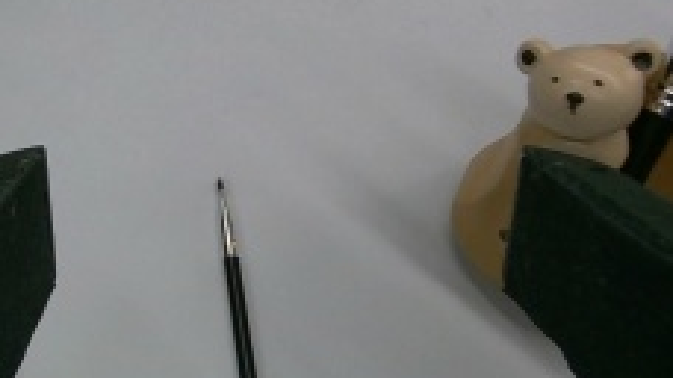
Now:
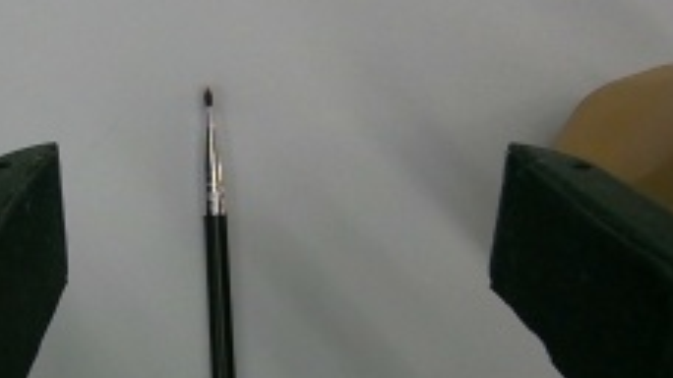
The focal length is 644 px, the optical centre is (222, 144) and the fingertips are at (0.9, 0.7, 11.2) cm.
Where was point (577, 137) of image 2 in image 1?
[466, 181]
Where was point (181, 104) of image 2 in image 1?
[202, 193]
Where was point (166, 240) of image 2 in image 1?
[197, 284]
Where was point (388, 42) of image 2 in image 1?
[341, 143]
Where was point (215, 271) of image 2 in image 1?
[235, 296]
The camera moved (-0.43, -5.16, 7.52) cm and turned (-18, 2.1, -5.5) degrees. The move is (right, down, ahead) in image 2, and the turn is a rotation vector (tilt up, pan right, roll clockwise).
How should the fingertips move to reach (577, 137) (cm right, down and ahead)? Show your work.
Match in image 1: (466, 181)
Lens distortion: small
Without the rotation = (466, 181) rotated by (18, -2.1, 5.5) degrees = (450, -1)
Disparity in y = -1 − 137 = -138 px
Pixels from centre = -1 − 144 = -145 px
Depth = (focal length × move down − pixels from centre × move ahead) ÷ disparity = (644 × (-5.16) − (-145) × 7.52) ÷ (-138) = (-3323.04 − (-1090.4)) ÷ (-138) = -2232.64 ÷ (-138) = 16.2 cm
Right of the camera = (x − centre x) × depth ÷ focal length = (577 − 222) × 16.2 ÷ 644 = 8.9 cm
Down from the camera = (y − centre y) × depth ÷ focal length = (137 − 144) × 16.2 ÷ 644 = -0.2 cm
From the fingertips = (right, down, depth) − fingertips = (8.9, -0.2, 16.2) − (0.9, 0.7, 11.2) = (8.0, -0.9, 5.0) cm
Between the fingers? no
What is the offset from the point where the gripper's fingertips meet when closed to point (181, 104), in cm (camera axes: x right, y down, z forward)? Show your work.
Match in image 1: (202, 193)
Lens distortion: small
Without the rotation = (202, 193) rotated by (18, -2.1, 5.5) degrees = (183, -16)
Disparity in y = -16 − 104 = -120 px
Pixels from centre = -16 − 144 = -160 px
Depth = (focal length × move down − pixels from centre × move ahead) ÷ disparity = (644 × (-5.16) − (-160) × 7.52) ÷ (-120) = (-3323.04 − (-1203.2)) ÷ (-120) = -2119.84 ÷ (-120) = 17.7 cm
Right of the camera = (x − centre x) × depth ÷ focal length = (181 − 222) × 17.7 ÷ 644 = -1.1 cm
Down from the camera = (y − centre y) × depth ÷ focal length = (104 − 144) × 17.7 ÷ 644 = -1.1 cm
From the fingertips = (right, down, depth) − fingertips = (-1.1, -1.1, 17.7) − (0.9, 0.7, 11.2) = (-2.0, -1.8, 6.5) cm
Between the fingers? no
